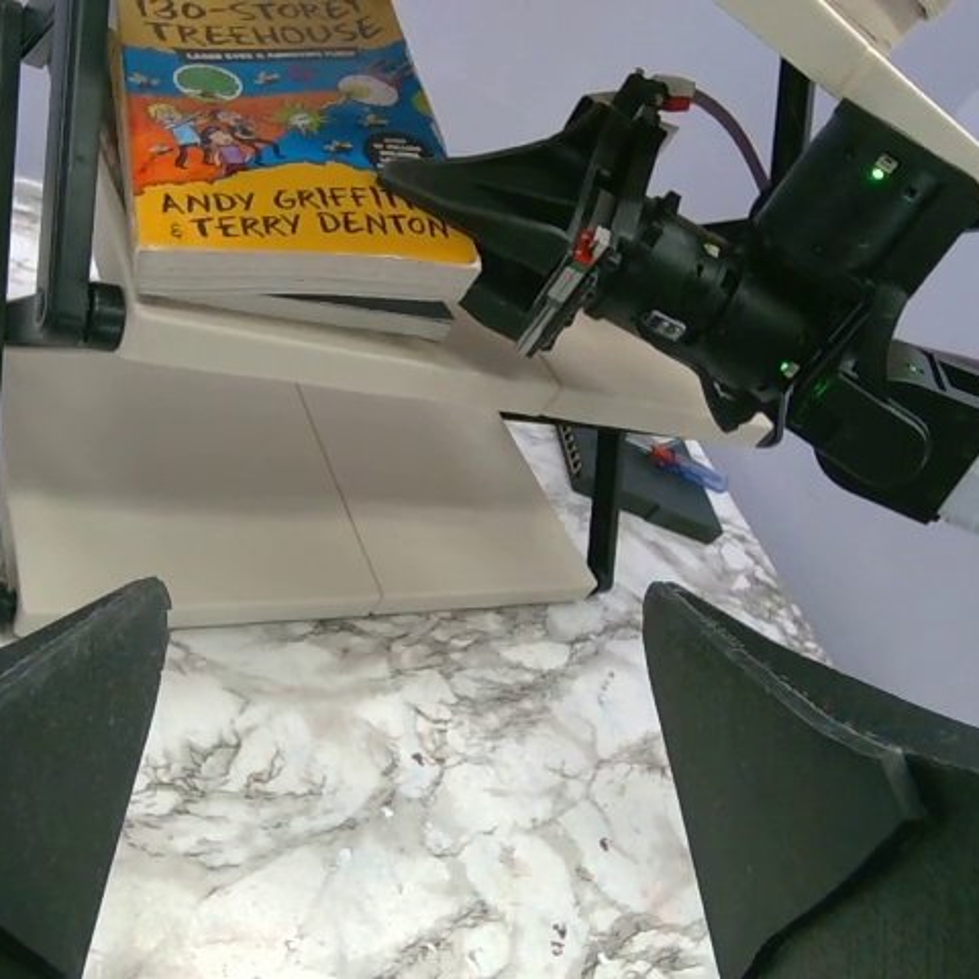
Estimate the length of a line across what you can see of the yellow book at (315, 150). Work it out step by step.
True size ≈ 13.3 cm
Edges: (120, 152), (444, 149)
Size in the image = √((444 - 120)² + (152 - 149)²) = 324 px
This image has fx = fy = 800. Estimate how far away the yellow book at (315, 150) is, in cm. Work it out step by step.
Depth = focal length · true size / size in the image = 800 · 13.3 / 324 = 32.8 cm
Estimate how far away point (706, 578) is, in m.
0.870
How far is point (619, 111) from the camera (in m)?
0.360
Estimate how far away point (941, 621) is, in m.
0.843
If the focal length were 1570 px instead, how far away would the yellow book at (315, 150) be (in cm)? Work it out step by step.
Depth = focal length · true size / size in the image = 1570 · 13.3 / 324 = 64.4 cm
